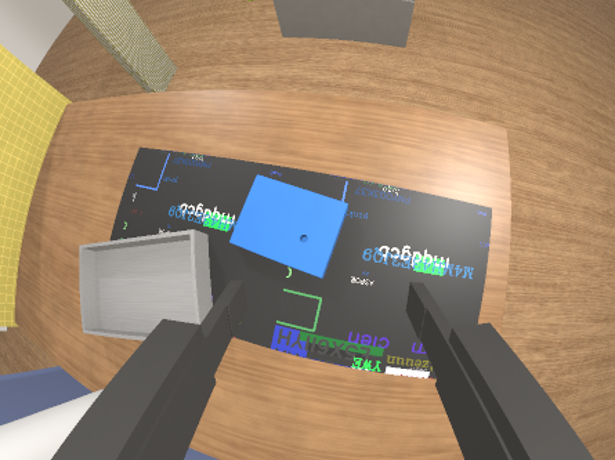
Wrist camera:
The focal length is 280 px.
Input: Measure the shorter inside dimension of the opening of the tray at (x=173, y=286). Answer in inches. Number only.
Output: 5.0
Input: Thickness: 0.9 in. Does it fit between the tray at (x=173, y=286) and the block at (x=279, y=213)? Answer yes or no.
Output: Yes.
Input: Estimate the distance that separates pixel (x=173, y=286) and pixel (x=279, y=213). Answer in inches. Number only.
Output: 7.1
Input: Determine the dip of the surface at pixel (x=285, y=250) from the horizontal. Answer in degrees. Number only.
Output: 0
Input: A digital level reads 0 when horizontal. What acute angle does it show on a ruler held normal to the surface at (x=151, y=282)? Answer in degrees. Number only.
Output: 90
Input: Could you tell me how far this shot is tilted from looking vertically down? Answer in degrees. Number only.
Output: 13
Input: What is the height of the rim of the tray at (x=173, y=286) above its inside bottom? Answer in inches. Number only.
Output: 1.3
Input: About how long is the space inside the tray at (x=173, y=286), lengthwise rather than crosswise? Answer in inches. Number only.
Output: 8.6
